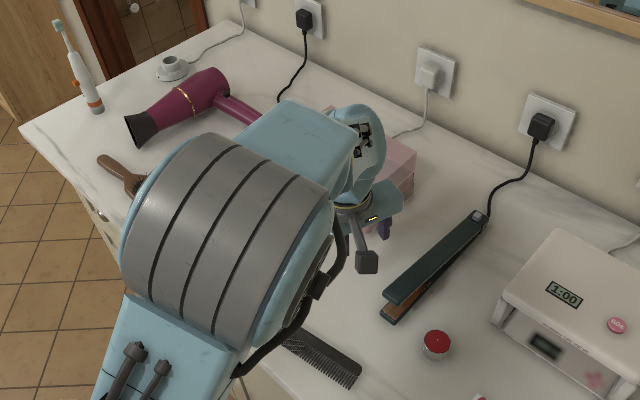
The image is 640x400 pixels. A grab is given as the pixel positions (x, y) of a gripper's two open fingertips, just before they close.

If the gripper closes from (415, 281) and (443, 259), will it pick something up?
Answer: No

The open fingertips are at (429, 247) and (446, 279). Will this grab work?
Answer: Yes

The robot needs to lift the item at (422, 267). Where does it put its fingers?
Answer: [[416, 257], [451, 276]]

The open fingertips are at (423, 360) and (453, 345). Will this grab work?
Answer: Yes

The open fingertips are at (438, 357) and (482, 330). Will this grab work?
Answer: No

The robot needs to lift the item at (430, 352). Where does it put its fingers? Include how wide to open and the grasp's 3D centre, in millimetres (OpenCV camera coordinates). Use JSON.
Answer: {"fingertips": [[415, 342], [455, 355]], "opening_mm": 58, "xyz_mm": [165, 213, 750]}

